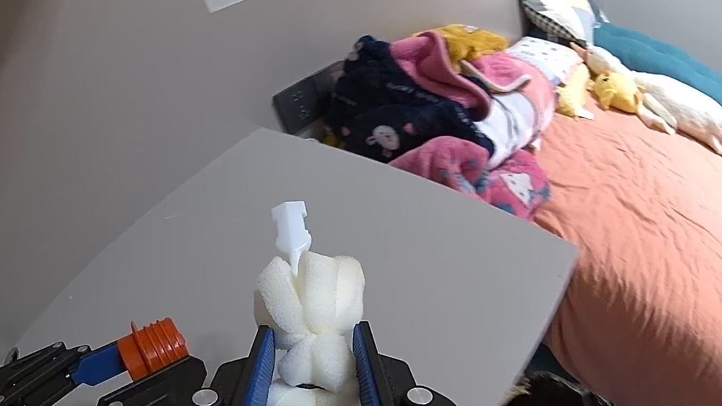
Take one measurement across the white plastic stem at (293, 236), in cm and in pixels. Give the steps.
True size ≈ 1.7 cm
Edges: (276, 239), (310, 235)
Size in the image = √((310 − 276)² + (239 − 235)²) = 34 px
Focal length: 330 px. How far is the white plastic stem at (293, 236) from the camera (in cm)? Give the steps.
Distance = focal length × true size ÷ size in the image = 330 × 1.7 ÷ 34 = 16.5 cm
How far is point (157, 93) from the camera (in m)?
0.388
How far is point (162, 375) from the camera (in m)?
0.126
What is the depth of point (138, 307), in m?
0.329
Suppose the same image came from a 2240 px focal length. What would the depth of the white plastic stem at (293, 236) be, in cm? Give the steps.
Distance = focal length × true size ÷ size in the image = 2240 × 1.7 ÷ 34 = 112.0 cm
